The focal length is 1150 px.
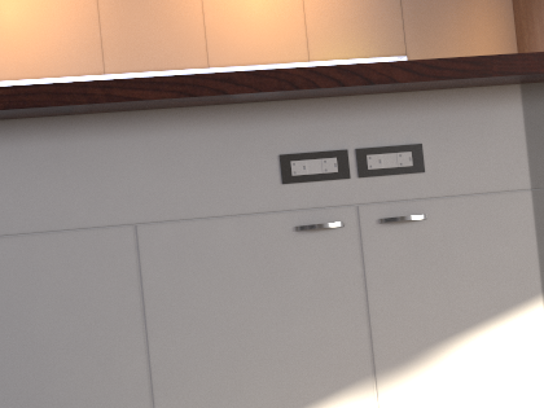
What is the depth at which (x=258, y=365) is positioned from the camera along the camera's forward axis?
257cm

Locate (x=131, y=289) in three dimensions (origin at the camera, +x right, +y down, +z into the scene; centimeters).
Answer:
(-31, 19, 251)

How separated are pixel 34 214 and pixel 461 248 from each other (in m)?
0.99

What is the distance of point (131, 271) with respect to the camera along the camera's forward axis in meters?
2.52

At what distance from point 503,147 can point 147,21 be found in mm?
2870

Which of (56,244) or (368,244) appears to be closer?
(56,244)

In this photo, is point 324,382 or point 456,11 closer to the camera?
point 324,382

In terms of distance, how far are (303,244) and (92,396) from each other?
23.2 inches

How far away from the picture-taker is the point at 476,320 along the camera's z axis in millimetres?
2707

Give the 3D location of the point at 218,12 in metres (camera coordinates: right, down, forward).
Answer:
(-0.25, -0.89, 5.40)

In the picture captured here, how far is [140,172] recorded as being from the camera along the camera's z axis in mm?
2544

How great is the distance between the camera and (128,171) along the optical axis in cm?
254

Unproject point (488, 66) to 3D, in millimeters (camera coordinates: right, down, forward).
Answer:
(486, -307, 2645)

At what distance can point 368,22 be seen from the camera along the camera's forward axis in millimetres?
5576

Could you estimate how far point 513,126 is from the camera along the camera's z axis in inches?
109

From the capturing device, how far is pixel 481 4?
5727 mm

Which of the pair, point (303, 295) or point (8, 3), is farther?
point (8, 3)

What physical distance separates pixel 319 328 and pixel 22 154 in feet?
2.53

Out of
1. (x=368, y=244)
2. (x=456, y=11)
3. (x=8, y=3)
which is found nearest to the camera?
(x=368, y=244)

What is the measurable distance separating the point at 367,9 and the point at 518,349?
123 inches

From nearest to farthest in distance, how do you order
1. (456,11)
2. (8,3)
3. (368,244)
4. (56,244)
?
(56,244), (368,244), (8,3), (456,11)

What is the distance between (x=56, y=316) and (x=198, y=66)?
3015mm

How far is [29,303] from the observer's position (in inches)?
96.7
